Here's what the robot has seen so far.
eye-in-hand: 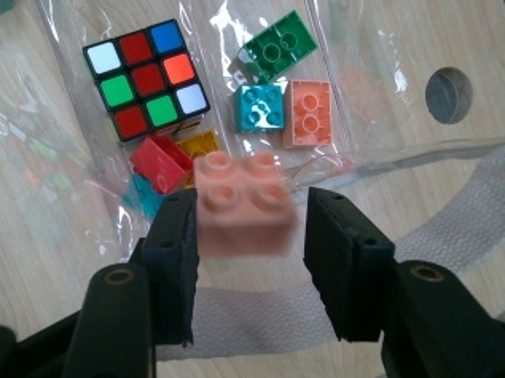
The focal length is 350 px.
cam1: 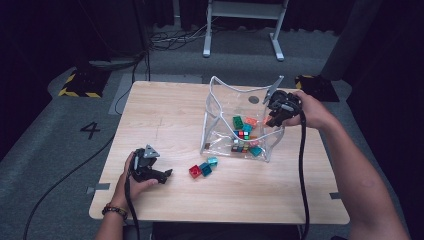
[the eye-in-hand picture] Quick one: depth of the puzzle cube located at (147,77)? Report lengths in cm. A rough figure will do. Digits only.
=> 20
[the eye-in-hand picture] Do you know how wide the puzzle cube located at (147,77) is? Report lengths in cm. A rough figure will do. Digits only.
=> 5
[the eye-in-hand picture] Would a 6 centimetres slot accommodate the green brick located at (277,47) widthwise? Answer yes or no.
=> yes
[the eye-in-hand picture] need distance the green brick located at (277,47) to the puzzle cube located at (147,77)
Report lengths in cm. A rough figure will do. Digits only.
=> 10
